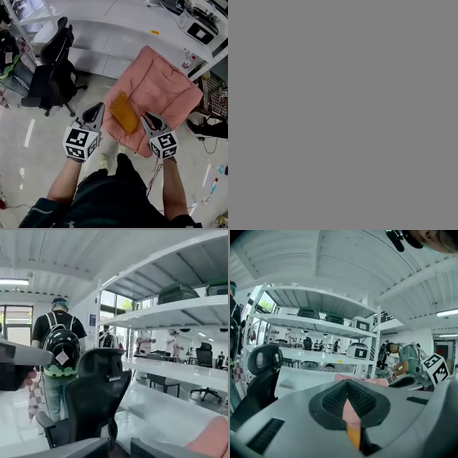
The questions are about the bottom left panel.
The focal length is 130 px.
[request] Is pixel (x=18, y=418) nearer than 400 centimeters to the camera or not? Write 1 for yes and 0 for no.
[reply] 1
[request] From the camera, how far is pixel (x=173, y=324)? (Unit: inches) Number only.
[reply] 52.8
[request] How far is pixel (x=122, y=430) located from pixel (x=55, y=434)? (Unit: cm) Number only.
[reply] 80.2
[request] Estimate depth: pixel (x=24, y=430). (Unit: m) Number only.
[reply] 1.388
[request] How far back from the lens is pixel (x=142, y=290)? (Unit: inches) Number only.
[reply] 61.0
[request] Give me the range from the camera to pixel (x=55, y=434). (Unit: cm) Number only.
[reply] 84.0
